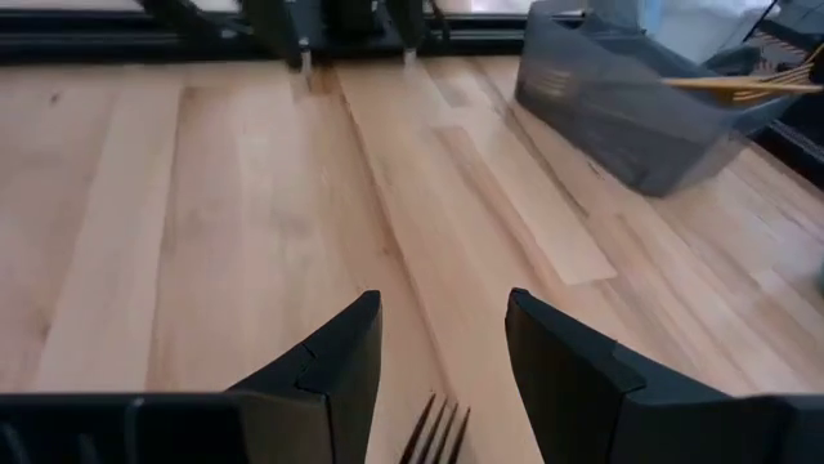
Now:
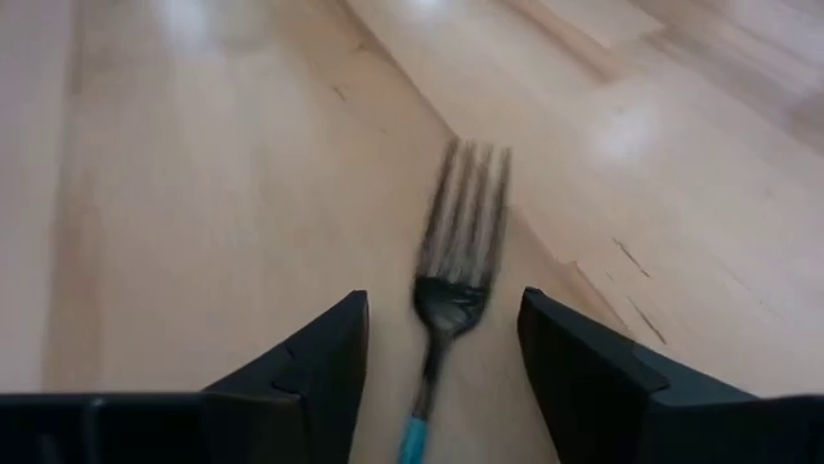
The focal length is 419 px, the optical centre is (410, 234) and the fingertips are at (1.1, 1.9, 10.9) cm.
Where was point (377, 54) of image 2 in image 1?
[395, 261]
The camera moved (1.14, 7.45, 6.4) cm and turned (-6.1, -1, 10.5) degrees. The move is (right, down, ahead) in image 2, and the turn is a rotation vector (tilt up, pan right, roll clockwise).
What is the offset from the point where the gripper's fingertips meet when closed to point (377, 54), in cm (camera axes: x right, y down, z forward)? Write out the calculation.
Match in image 1: (395, 261)
Lens distortion: small
Without the rotation = (395, 261) rotated by (6.1, 1, -10.5) degrees = (403, 218)
Shift in y = 218 - 54 = 164 px
Pixels from centre = 218 - 234 = -16 px
Depth = (focal length * move down - pixels from centre * move ahead) / shift = (419 * 7.45 - (-16) * 6.4) / 164 = (3121.55 - (-102.4)) / 164 = 3223.95 / 164 = 19.7 cm
Right of the camera = (x - centre x) * depth / focal length = (377 - 410) * 19.7 / 419 = -1.6 cm
Down from the camera = (y - centre y) * depth / focal length = (54 - 234) * 19.7 / 419 = -8.5 cm
Offset = (right, down, depth) - fingertips = (-1.6, -8.5, 19.7) - (1.1, 1.9, 10.9) = (-2.7, -10.4, 8.8) cm
Would the fingertips close on that exact spot? no
